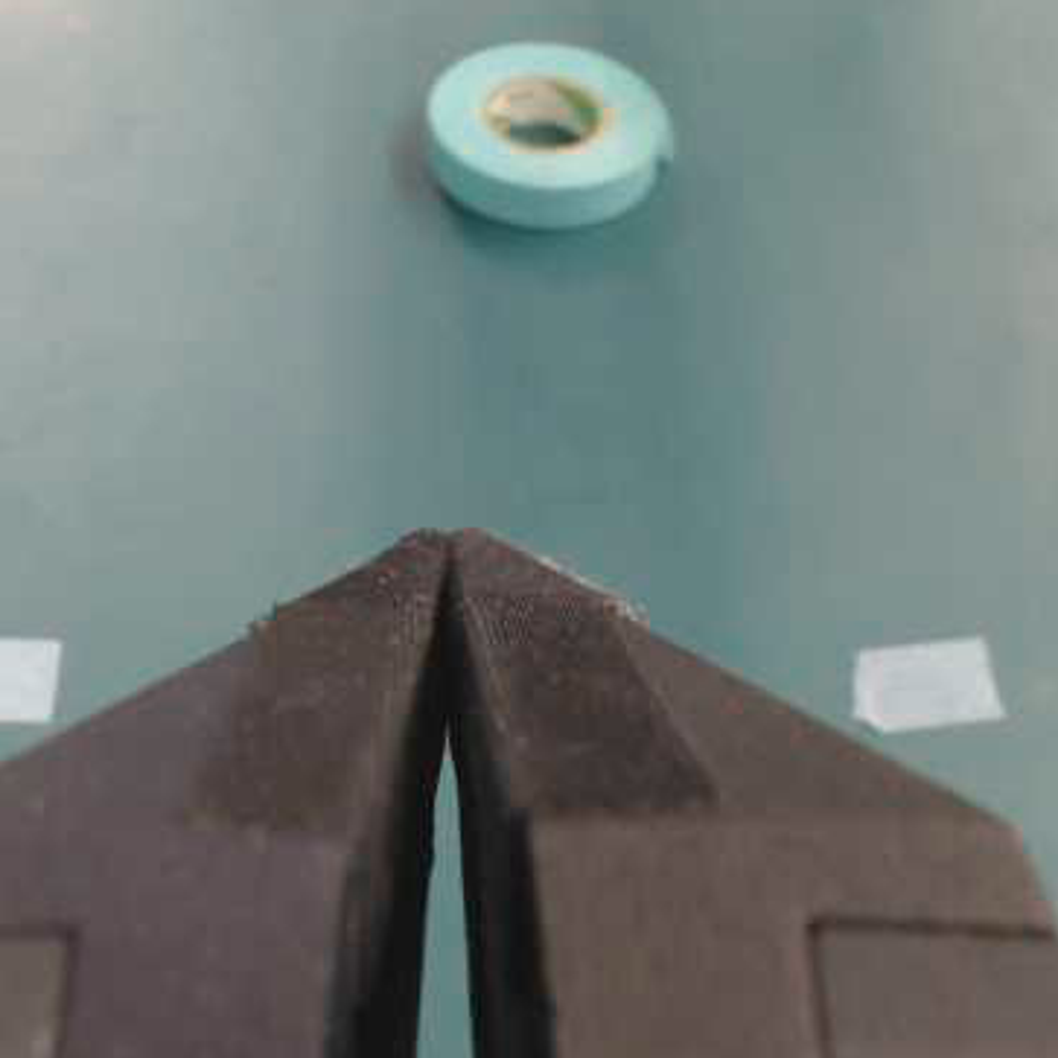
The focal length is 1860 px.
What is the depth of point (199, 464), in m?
0.351
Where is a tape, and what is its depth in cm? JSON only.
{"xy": [549, 135], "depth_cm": 41.9}
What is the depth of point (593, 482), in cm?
35.2
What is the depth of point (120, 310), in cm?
37.8
